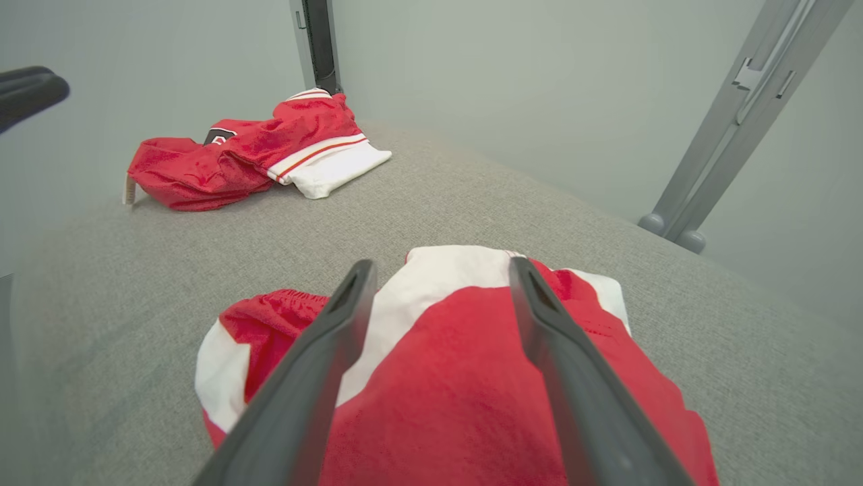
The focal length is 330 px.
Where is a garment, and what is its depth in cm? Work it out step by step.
Pixel: (307, 149)
Edges: (151, 194), (360, 130)
Span in pixels = sqrt((360 - 151)^2 + (194 - 130)^2) = 219 px
Physical span ≈ 24.5 cm
Distance from the camera = focal length * physical span / span in pixels = 330 * 24.5 / 219 = 36.9 cm
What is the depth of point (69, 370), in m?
0.214
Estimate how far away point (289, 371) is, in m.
0.068
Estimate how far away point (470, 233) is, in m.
0.306
